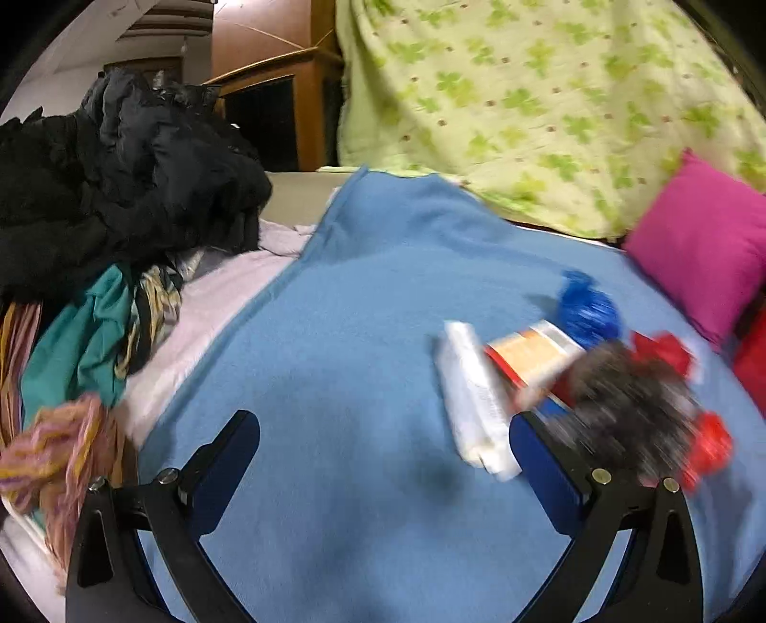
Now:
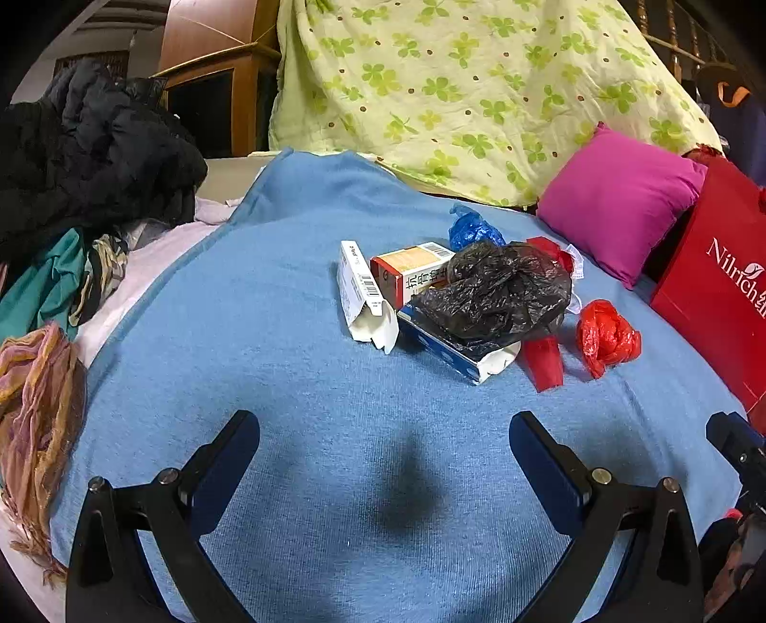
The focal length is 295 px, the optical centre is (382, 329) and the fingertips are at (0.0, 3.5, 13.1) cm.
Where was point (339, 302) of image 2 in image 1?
[442, 401]
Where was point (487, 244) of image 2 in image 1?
[620, 353]
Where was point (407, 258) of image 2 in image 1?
[527, 353]
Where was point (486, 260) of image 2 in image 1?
[622, 382]
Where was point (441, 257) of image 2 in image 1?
[561, 349]
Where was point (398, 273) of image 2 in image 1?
[517, 378]
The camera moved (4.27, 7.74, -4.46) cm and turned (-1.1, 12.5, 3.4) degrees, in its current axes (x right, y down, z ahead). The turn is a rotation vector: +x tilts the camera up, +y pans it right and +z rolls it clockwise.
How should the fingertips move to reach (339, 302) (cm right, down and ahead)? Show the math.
Same point in image 1: (442, 401)
Lens distortion: small
Corrected for the turn = (442, 401) rotated by (1.1, -12.5, -3.4) degrees = (381, 392)
Shift in y = 392 - 302 = 90 px
Pixels from centre = 392 - 329 = 63 px
Depth = (focal length · move down - pixels from centre · move ahead) / shift = (295 · 7.74 - 63 · (-4.46)) / 90 = (2283.3 - (-280.98)) / 90 = 2564.28 / 90 = 28.5 cm
Right of the camera = (x - centre x) · depth / focal length = (339 - 382) · 28.5 / 295 = -4.2 cm
Down from the camera = (y - centre y) · depth / focal length = (302 - 329) · 28.5 / 295 = -2.6 cm
Offset = (right, down, depth) - fingertips = (-4.2, -2.6, 28.5) - (0.0, 3.5, 13.1) = (-4.2, -6.1, 15.4) cm
If I closed now, would that point be between the fingertips? no
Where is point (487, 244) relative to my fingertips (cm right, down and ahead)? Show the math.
Same point in image 1: (620, 353)
Lens distortion: too large to triangulate
Estimated depth ≈ 22.9 cm
Right of the camera ≈ 8.8 cm
Down from the camera ≈ -7.1 cm
Offset = (right, down, depth) - fingertips = (8.8, -7.1, 22.9) - (0.0, 3.5, 13.1) = (8.8, -10.6, 9.8) cm
If I closed now, would that point be between the fingertips? no
